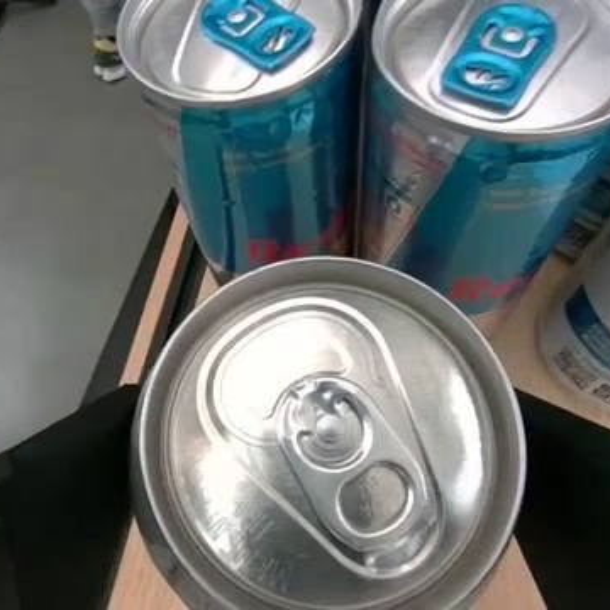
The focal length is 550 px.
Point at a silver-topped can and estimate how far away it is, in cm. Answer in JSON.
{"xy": [243, 65], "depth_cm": 10.7}
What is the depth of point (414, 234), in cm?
12.5
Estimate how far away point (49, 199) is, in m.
1.44
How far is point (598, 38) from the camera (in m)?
0.10
